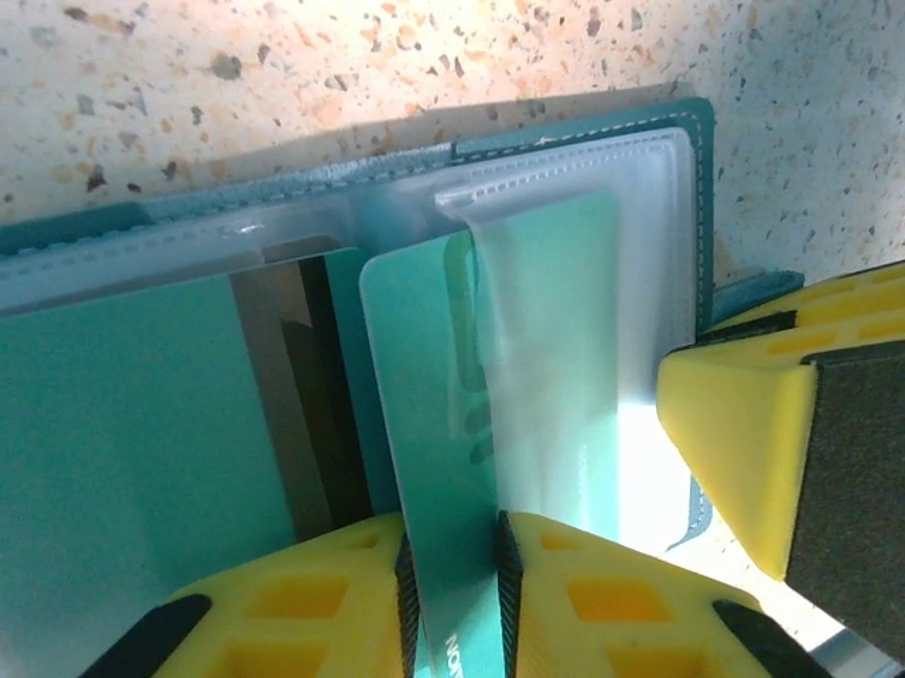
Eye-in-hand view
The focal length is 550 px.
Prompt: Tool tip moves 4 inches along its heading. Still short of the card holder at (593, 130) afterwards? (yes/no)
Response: No.

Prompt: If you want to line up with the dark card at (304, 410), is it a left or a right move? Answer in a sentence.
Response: To center on the dark card at (304, 410), the arm must translate left.

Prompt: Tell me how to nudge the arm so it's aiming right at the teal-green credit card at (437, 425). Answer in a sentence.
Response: The alignment correction needed for the teal-green credit card at (437, 425) in the gripper's frame is 0.1 inches left and 0.9 inches up.

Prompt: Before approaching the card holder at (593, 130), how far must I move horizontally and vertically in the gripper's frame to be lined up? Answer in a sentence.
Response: Aligning the claw with the card holder at (593, 130) in the end effector's frame takes 0.9 inches right and 2.4 inches up.

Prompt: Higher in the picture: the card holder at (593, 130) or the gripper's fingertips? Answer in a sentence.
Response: In the picture, the card holder at (593, 130) appears higher than the gripper's fingertips.

